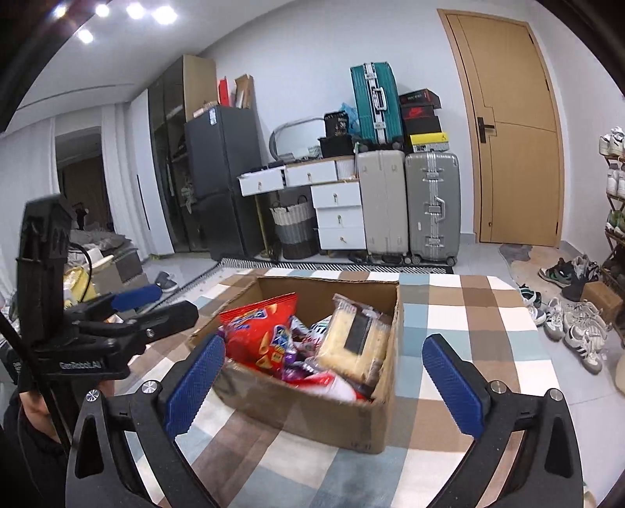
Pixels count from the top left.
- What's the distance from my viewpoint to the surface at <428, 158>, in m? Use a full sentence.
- In camera coordinates, the surface at <428, 158> has a depth of 1.287 m.
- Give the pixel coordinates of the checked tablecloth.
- <468, 313>
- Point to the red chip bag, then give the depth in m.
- <261, 331>, 0.208 m
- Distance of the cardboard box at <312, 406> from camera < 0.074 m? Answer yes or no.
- No
